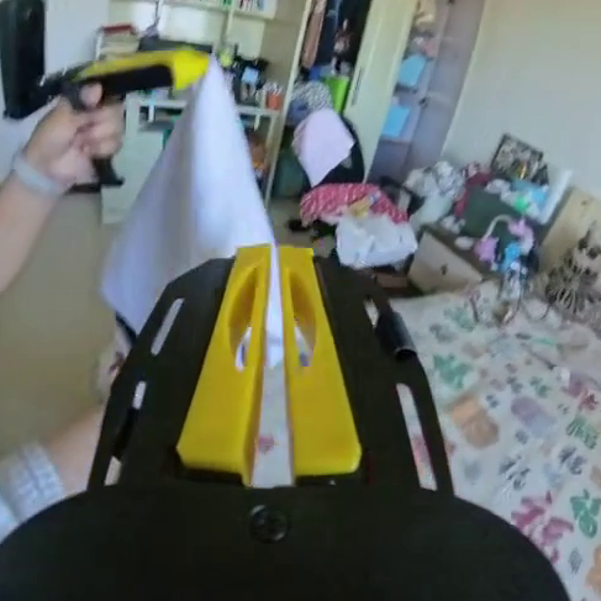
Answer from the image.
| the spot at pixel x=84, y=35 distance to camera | 173 cm |
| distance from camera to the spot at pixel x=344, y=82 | 235 cm |
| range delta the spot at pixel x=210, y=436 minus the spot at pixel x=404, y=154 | -301 cm |
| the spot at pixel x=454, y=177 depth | 221 cm |
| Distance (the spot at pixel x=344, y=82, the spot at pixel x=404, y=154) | 102 cm |
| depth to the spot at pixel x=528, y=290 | 172 cm |
